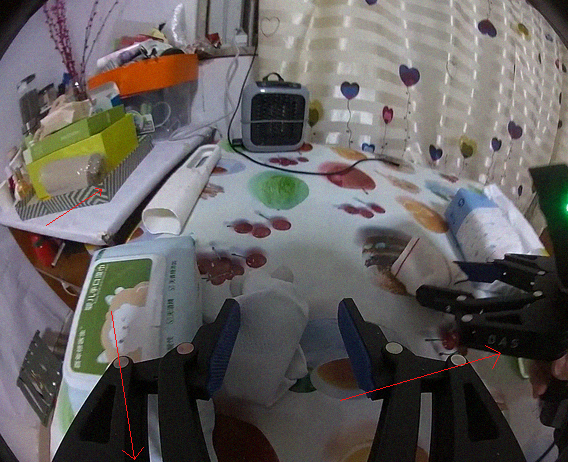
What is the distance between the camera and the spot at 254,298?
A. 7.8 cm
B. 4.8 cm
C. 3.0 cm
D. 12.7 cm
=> D.
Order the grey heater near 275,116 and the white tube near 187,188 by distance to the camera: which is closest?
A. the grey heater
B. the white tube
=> B.
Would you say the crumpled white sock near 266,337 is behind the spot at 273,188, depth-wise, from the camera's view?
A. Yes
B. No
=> B.
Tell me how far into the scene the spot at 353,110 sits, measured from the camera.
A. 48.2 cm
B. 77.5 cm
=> A.
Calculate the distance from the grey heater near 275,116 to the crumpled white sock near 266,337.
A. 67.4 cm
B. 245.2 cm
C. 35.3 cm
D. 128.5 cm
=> C.
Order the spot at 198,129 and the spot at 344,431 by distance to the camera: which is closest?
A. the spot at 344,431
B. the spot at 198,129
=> A.
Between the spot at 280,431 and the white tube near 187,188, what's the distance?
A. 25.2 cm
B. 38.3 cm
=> A.
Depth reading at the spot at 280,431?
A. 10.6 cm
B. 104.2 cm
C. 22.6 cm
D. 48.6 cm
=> A.
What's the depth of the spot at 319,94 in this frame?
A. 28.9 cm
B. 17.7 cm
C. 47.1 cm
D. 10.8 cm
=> C.
